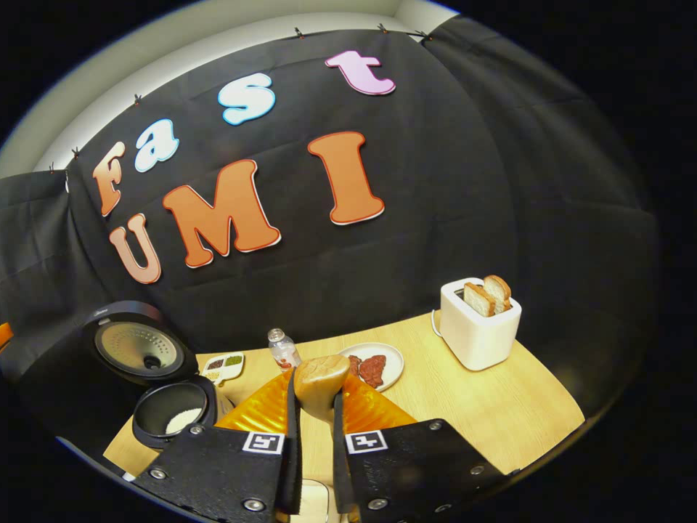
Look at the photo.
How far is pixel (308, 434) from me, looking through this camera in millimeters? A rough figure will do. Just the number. 325
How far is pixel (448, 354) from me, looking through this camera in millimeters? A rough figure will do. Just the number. 490
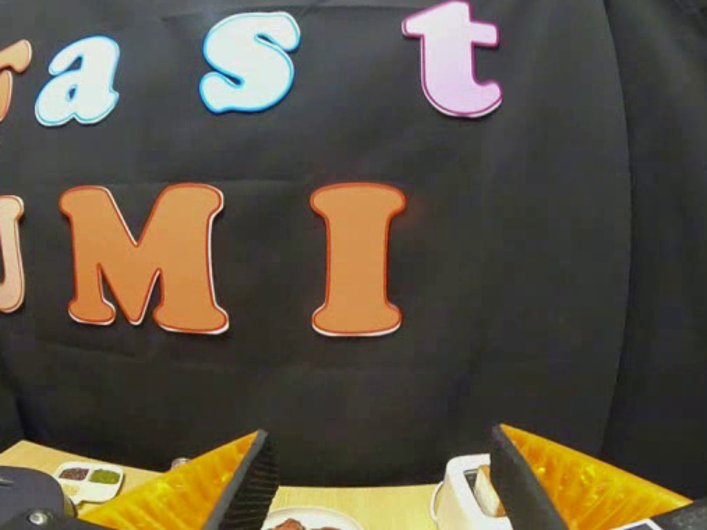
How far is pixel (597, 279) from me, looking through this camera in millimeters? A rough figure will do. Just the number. 785
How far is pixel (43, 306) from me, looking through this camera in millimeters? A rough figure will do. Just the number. 801
